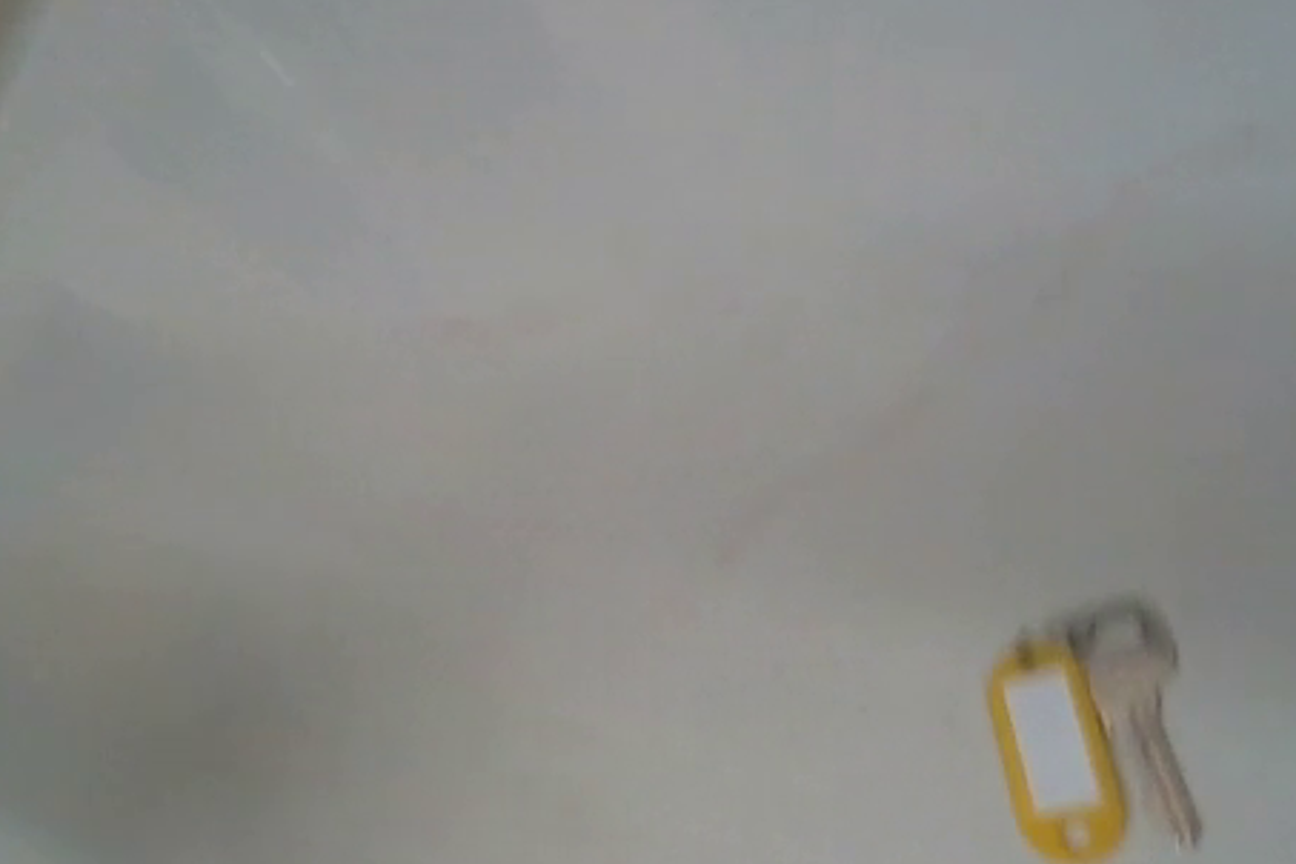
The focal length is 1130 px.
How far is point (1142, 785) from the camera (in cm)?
23.4
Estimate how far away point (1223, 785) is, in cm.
22.8
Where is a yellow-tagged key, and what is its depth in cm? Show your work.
Location: (1054, 739)
Edge pixels: (1032, 643), (1081, 861)
Size in the image = √((1081 − 1032)² + (861 − 643)²) = 223 px
True size ≈ 4.8 cm
Distance from the camera = focal length × true size ÷ size in the image = 1130 × 4.8 ÷ 223 = 24.3 cm
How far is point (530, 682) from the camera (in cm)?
32.0
